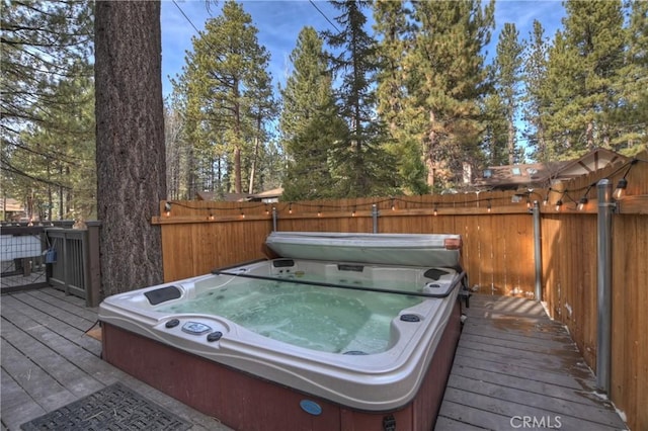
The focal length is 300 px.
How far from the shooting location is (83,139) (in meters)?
6.14

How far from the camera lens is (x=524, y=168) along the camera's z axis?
1286cm

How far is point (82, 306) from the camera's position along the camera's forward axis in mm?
3416

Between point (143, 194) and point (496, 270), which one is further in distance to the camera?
point (496, 270)

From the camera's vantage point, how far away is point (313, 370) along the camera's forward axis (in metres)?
1.24

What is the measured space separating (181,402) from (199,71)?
1217 centimetres

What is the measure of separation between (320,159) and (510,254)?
5590 mm

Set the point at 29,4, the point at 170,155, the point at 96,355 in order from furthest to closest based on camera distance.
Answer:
the point at 170,155, the point at 29,4, the point at 96,355

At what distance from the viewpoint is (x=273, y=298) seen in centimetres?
360

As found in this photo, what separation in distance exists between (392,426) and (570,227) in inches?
87.2

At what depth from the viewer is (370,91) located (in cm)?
750

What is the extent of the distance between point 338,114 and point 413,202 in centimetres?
397

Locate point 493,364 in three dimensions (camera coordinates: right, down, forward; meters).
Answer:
(1.20, 1.06, 2.12)

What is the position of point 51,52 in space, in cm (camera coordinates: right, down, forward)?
(-460, -276, 505)

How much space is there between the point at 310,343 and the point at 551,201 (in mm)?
2696

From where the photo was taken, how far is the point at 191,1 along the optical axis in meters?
4.41

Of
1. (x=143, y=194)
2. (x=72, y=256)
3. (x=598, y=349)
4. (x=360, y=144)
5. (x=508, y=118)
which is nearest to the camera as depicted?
(x=598, y=349)

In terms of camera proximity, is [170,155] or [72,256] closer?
[72,256]

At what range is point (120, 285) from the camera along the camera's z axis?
2.96 meters

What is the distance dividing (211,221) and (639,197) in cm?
414

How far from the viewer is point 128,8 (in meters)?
2.90

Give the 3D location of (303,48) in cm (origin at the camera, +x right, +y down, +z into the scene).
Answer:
(-84, -679, 1212)

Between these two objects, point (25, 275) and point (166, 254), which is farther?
point (25, 275)
